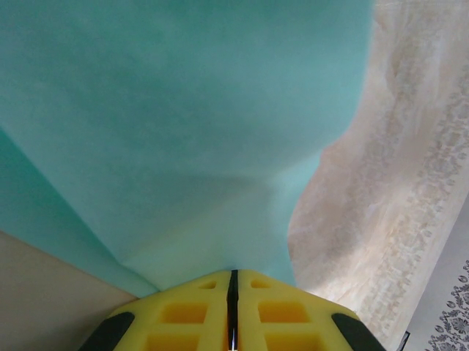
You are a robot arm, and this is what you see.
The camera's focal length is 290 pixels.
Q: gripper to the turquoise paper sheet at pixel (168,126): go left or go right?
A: From what I can see, left.
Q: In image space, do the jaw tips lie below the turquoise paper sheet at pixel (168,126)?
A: Yes.
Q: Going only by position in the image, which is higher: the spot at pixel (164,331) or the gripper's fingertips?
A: The gripper's fingertips are higher in the image.
